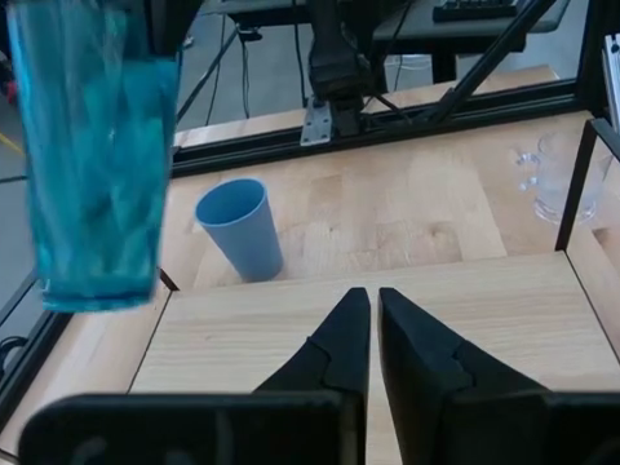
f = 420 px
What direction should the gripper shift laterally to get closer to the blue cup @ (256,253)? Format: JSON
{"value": "left"}
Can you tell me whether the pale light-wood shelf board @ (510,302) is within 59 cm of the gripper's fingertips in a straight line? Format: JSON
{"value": true}
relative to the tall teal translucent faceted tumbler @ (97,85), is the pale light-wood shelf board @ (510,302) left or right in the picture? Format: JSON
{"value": "right"}
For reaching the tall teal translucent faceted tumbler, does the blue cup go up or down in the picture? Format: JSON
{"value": "up"}
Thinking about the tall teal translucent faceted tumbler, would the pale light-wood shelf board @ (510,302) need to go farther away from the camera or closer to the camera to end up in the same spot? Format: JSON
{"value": "closer"}
